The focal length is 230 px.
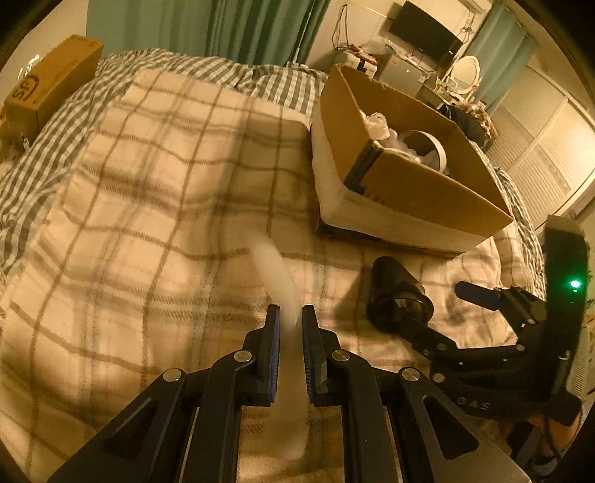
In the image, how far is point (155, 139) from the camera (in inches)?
7.32

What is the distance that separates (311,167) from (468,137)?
4.725 ft

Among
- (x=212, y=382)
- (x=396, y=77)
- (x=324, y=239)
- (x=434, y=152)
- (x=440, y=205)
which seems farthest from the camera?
(x=396, y=77)

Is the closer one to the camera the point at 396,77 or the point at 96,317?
the point at 96,317

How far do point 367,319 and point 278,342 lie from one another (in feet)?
0.427

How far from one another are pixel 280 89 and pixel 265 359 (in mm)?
382

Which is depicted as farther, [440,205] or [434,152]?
[434,152]

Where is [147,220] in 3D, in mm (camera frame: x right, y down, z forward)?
(-124, -30, 172)

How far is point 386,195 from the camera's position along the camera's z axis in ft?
0.488

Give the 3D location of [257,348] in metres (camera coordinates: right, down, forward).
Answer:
(-0.012, 0.037, 0.085)

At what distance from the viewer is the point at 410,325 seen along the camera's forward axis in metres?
0.151

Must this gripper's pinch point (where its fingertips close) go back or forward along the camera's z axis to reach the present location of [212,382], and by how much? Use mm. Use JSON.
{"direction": "back", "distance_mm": 68}

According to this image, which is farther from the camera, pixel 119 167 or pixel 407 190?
pixel 119 167

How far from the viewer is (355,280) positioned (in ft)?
0.655

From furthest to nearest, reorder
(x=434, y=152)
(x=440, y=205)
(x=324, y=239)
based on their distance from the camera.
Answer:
(x=434, y=152) > (x=324, y=239) > (x=440, y=205)

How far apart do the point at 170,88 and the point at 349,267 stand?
12.18 inches

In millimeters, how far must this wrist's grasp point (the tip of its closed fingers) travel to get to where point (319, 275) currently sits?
65

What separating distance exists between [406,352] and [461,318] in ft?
0.330

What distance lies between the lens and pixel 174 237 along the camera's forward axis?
0.183 m

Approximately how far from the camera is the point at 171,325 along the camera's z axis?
0.462ft

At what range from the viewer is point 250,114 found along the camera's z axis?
257 millimetres

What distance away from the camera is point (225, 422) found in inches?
1.85

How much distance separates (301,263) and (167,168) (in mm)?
159

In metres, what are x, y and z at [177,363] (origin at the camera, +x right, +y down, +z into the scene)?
(-0.076, 0.075, 0.130)

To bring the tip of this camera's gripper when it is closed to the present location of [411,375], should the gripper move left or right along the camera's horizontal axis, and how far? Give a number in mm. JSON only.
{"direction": "right", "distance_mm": 42}

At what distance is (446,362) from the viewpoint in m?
0.107

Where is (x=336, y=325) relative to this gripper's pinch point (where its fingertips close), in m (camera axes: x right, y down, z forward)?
(0.040, 0.025, 0.053)
